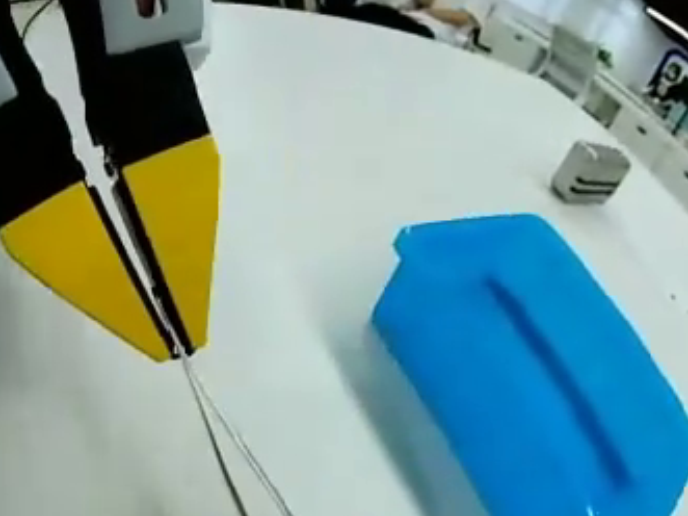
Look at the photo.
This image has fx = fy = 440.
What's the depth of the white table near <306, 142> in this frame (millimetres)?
332 millimeters.
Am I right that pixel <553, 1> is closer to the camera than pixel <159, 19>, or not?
No.
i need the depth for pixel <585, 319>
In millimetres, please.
229 millimeters.
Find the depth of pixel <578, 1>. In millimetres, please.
4128 millimeters.
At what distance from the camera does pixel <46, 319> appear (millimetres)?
160 millimeters.
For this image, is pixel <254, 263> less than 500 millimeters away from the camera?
Yes.
